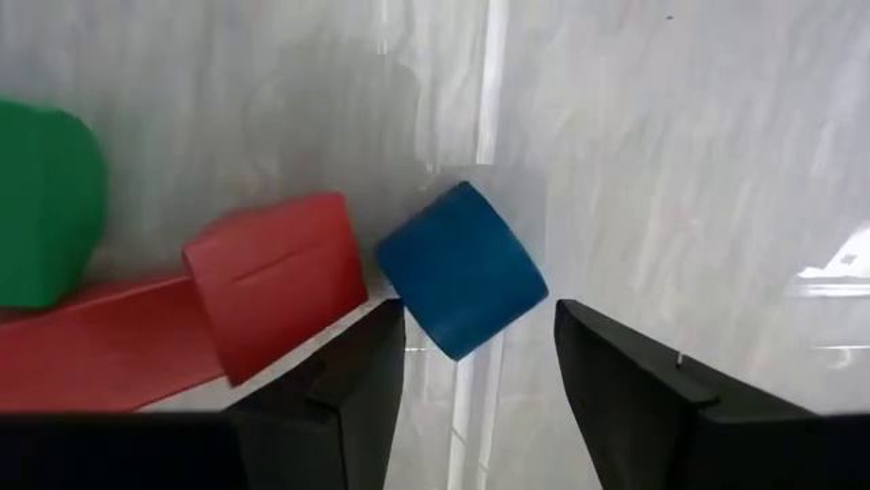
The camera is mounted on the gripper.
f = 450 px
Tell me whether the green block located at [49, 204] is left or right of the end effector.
left
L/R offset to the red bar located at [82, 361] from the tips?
left by 8.7 centimeters
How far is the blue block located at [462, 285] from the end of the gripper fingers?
1.4 centimeters
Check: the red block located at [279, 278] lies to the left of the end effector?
yes
